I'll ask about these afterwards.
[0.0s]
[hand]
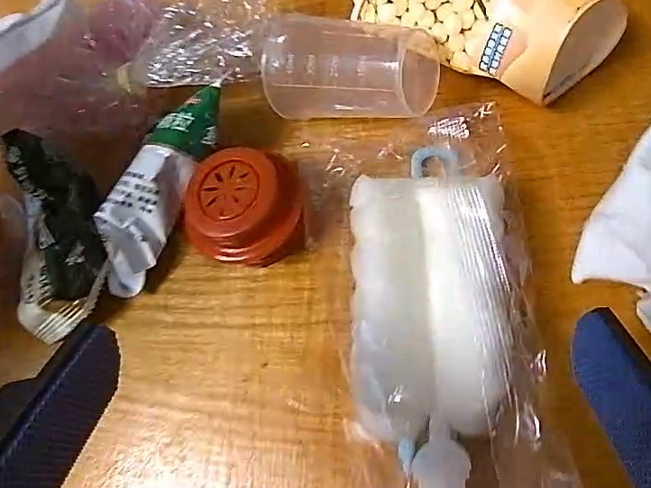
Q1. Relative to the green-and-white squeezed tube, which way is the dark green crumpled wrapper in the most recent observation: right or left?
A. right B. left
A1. B

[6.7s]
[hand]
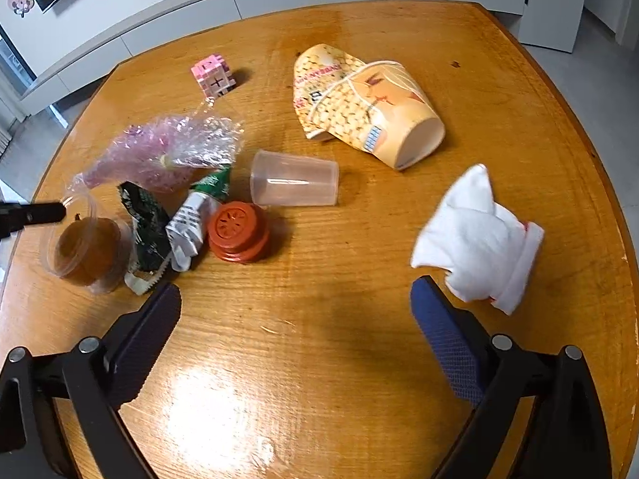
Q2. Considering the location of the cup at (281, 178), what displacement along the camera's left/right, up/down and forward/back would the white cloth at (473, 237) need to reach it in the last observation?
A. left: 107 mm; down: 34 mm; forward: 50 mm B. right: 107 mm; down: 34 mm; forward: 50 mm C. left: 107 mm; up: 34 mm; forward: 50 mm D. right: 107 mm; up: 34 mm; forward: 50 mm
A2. C

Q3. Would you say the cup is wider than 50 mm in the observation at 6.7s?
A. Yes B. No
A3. B

